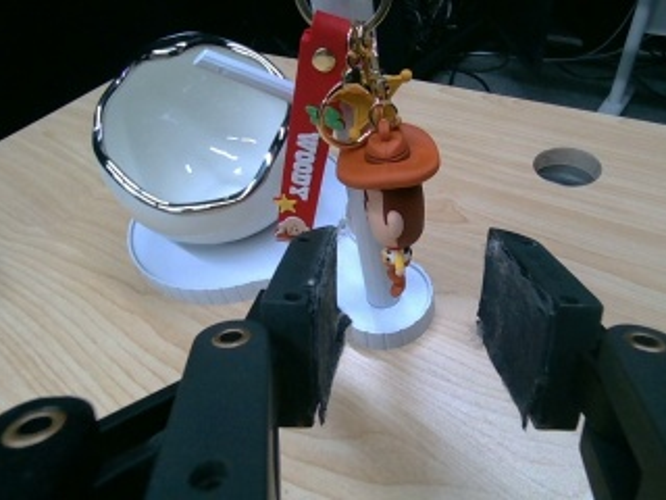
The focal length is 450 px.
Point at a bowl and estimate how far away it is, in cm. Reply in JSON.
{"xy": [188, 126], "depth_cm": 32.8}
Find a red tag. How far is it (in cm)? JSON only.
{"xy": [323, 38], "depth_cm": 14.5}
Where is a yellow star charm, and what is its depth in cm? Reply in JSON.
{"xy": [288, 203], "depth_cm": 19.2}
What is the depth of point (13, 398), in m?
0.26
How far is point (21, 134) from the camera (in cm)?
49.7
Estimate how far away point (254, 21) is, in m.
1.40
